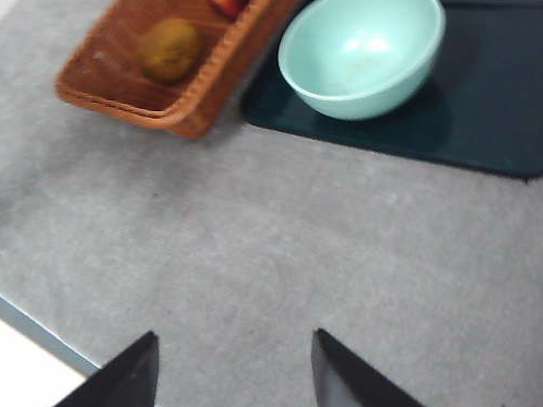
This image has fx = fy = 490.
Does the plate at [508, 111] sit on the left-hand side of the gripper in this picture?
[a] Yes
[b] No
b

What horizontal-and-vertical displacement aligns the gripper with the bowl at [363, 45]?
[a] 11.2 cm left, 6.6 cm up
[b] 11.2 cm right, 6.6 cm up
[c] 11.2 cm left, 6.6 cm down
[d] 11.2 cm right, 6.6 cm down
b

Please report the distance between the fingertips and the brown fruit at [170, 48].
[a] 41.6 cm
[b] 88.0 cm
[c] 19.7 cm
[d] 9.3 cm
a

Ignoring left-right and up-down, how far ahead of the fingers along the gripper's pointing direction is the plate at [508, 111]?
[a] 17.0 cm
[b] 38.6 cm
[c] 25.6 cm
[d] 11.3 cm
c

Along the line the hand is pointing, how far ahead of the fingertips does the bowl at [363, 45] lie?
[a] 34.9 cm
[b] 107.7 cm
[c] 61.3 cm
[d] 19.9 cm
a

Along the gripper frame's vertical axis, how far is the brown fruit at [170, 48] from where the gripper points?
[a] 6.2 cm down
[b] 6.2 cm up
b

